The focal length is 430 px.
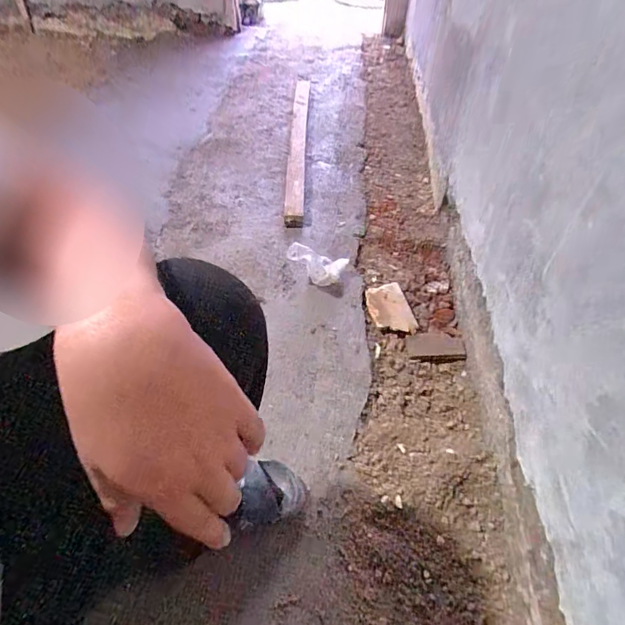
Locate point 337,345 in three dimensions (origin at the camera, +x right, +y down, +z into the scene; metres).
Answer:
(0.056, 0.075, 0.979)

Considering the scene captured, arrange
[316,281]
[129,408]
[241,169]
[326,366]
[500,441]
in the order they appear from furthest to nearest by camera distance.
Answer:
1. [241,169]
2. [316,281]
3. [326,366]
4. [500,441]
5. [129,408]

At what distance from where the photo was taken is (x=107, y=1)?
204.2 centimetres

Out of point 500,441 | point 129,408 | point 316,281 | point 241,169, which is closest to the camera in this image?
point 129,408

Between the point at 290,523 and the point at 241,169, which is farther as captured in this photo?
the point at 241,169

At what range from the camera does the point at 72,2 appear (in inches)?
81.74

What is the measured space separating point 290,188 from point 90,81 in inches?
67.06

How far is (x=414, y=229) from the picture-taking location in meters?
1.279

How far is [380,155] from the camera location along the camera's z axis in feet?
4.997

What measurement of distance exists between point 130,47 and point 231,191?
1.346 meters

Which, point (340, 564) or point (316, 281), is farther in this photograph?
point (316, 281)

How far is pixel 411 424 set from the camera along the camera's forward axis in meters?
0.885

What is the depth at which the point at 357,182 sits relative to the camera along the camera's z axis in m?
1.451

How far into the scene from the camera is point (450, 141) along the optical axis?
4.818ft

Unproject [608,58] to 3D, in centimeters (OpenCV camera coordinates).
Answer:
(59.4, -51.0, 86.8)

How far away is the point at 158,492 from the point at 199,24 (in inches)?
96.38

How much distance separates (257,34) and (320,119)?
85.6 cm

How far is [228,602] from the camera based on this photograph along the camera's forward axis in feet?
2.142

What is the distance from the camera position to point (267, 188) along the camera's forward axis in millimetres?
1392

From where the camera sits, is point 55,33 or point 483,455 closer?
point 483,455

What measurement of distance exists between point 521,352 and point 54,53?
265.2cm

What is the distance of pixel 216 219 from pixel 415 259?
59.3 cm

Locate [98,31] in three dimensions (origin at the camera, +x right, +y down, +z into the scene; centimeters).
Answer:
(-107.1, -140.3, 215.8)
